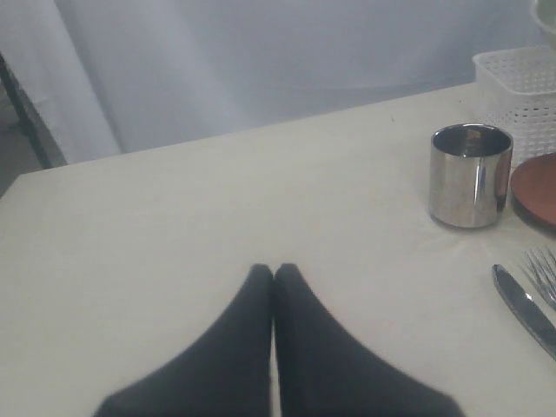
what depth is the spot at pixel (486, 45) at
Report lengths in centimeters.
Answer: Maybe 77.7 cm.
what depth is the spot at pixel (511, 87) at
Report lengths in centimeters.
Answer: Maybe 55.6 cm.
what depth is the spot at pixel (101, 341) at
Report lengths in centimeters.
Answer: Maybe 37.4 cm.
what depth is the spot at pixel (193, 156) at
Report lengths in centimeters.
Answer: Maybe 65.1 cm.
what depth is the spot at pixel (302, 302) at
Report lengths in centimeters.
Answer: Maybe 9.2 cm.
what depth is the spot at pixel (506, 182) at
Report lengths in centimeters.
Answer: Maybe 38.6 cm.
